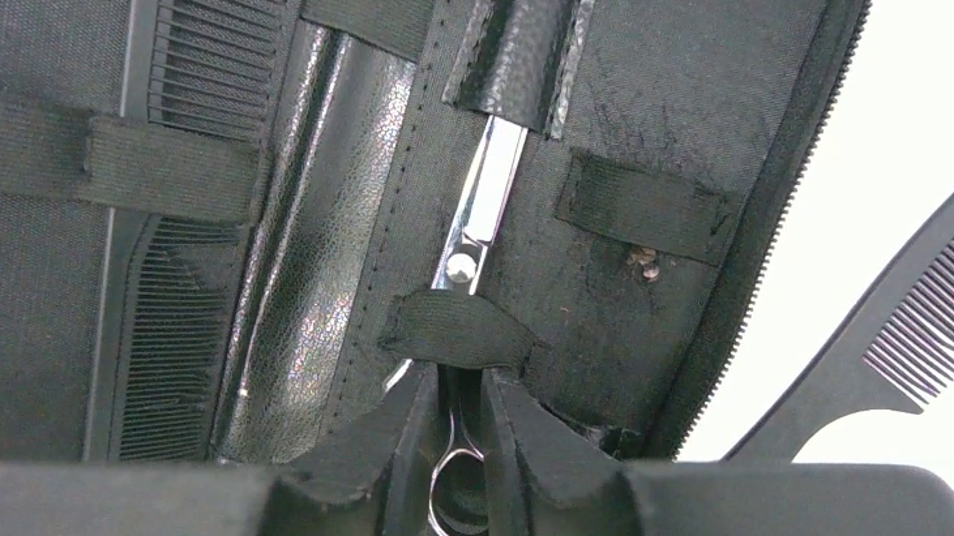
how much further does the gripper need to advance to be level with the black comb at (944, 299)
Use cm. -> 1.2
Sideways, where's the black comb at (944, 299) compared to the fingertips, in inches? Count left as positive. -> -5.0
